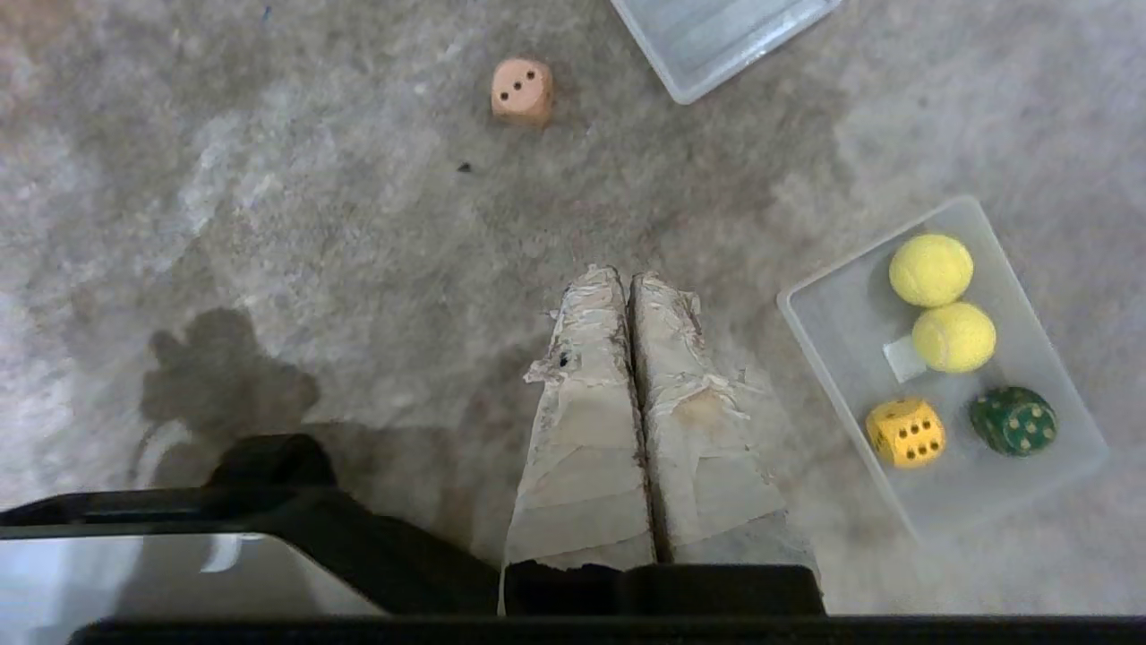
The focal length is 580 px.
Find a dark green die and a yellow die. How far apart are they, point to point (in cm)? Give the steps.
Dark green die: at (1012, 421), depth ≈ 51.4 cm
Yellow die: at (904, 433), depth ≈ 52.5 cm
Offset across the image ≈ 9.3 cm
Depth offset = 52.5 − 51.4 = 1.1 cm
Straight-line distance = √(offset across the image² + depth offset²) = √(9.3² + 1.1²) = 9.4 cm
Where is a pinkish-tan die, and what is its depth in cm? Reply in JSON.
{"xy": [521, 89], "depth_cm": 51.9}
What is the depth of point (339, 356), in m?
0.607
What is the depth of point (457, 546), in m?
0.618
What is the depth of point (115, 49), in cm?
59.2
